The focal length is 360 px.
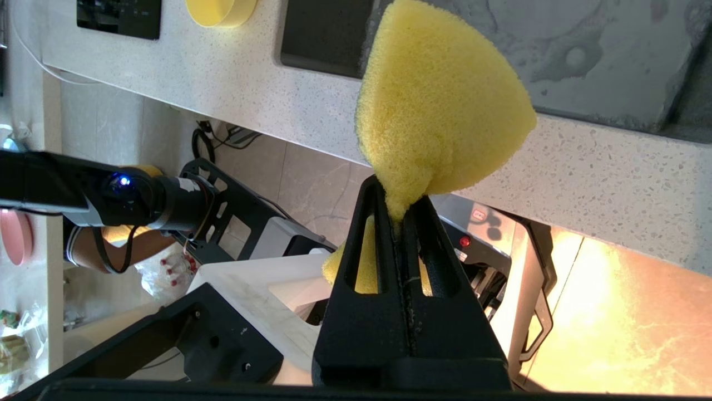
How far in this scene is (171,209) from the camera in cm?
54.5

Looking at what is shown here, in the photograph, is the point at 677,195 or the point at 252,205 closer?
the point at 677,195

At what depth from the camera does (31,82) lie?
97.6cm

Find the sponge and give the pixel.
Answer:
(439, 105)

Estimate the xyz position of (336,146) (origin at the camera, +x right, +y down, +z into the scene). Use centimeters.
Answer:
(-2.8, -6.7, 46.9)

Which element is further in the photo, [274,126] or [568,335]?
[568,335]

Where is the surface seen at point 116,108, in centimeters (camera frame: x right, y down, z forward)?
(-161.1, -59.8, 241.1)

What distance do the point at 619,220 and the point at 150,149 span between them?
2.46m

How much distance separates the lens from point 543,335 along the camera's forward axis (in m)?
0.96

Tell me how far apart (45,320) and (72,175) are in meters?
1.04

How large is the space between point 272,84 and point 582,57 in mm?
425

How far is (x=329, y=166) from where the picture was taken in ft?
5.08

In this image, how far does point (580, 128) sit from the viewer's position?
32.9 centimetres

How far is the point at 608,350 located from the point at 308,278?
1.09 metres

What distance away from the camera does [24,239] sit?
1.09m

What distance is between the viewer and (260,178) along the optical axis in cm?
177.2

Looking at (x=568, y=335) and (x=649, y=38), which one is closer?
(x=649, y=38)

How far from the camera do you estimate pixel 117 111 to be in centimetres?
240.4
